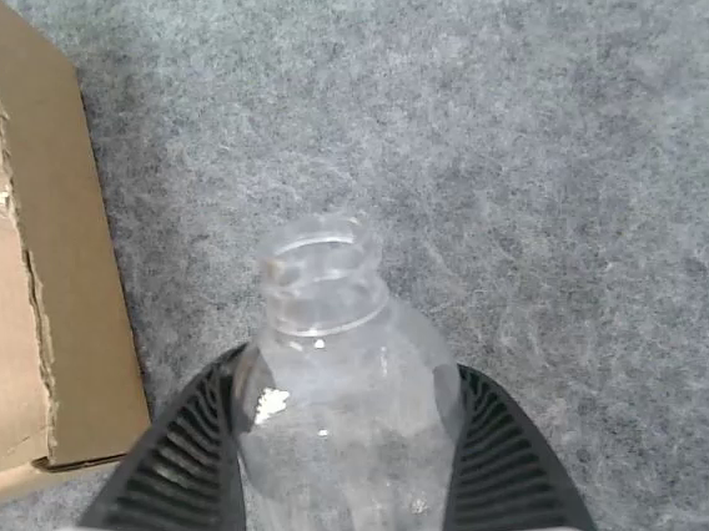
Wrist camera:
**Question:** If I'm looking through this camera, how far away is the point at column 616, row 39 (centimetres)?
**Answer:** 20.2 centimetres.

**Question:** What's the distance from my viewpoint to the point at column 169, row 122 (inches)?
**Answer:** 9.1 inches.

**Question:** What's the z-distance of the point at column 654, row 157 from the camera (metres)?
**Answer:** 0.189 metres.

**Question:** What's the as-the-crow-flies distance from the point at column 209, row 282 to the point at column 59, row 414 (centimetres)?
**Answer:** 7.2 centimetres.

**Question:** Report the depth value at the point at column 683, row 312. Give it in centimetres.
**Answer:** 17.5 centimetres.

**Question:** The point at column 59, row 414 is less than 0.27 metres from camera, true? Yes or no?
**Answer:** Yes.

